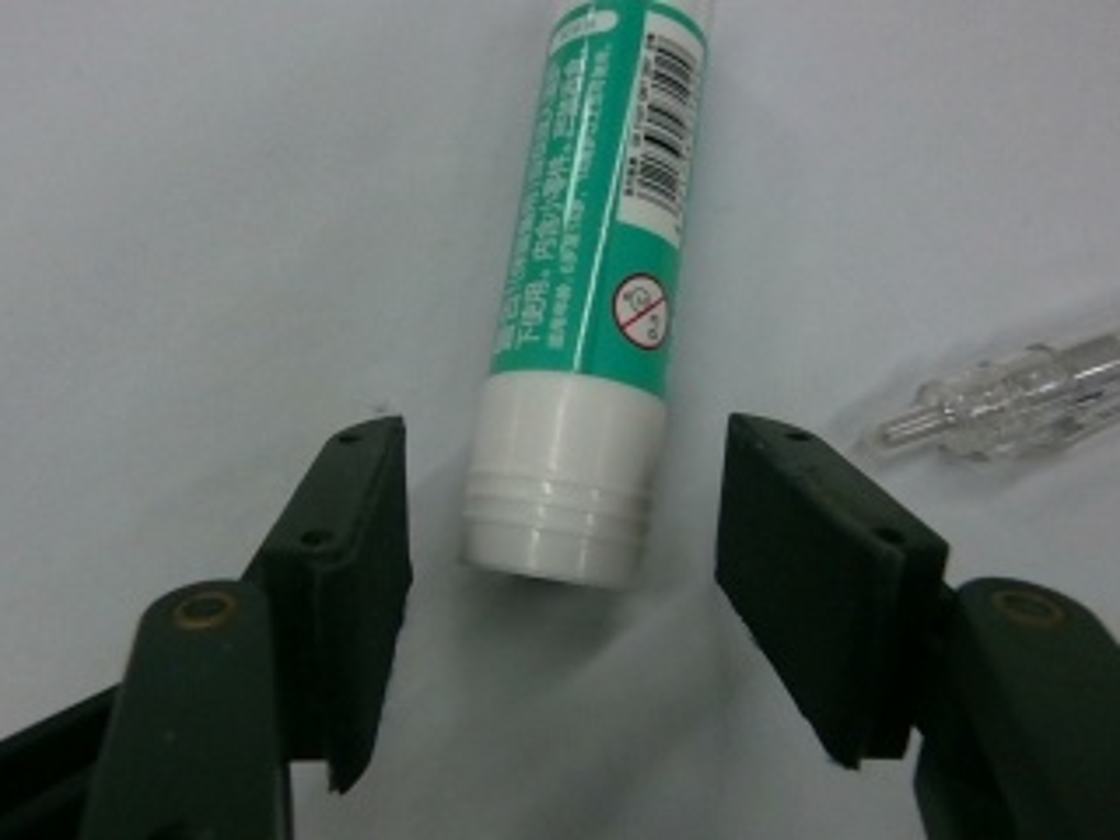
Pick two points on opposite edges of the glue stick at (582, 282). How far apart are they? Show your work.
True span ~ 2.3 cm
Endpoints: (508, 269), (673, 298)
Span in pixels = sqrt((673 - 508)**2 + (298 - 269)**2) = 168 px
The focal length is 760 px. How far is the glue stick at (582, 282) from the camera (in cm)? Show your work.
Depth = focal length * true span / span in pixels = 760 * 2.3 / 168 = 10.4 cm
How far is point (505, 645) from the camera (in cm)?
11.3
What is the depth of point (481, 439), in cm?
10.2
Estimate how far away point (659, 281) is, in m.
0.10
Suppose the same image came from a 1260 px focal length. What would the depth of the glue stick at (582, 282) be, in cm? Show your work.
Depth = focal length * true span / span in pixels = 1260 * 2.3 / 168 = 17.2 cm
